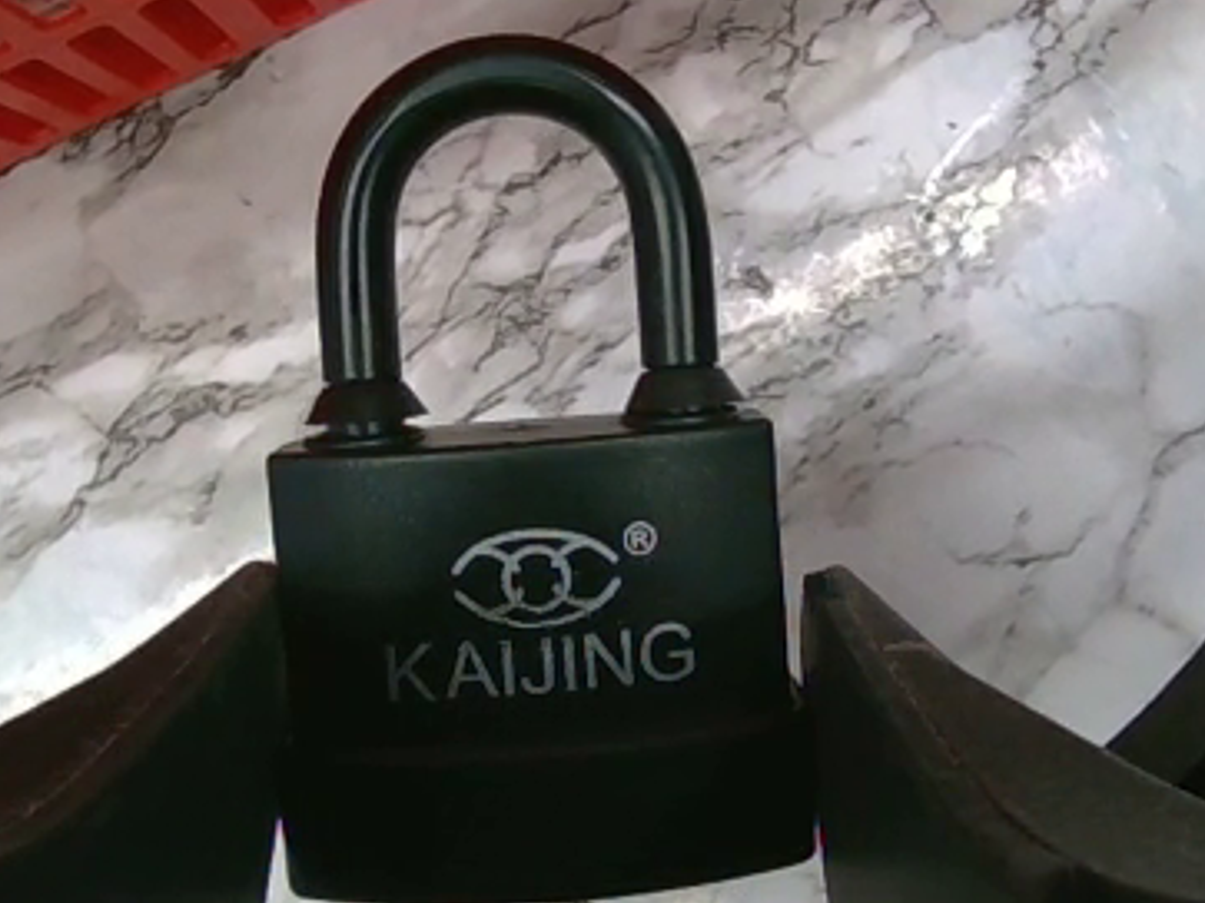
**What does the black padlock measure across?**
5 cm.

**Longest side of the black padlock — how long?**
9 cm.

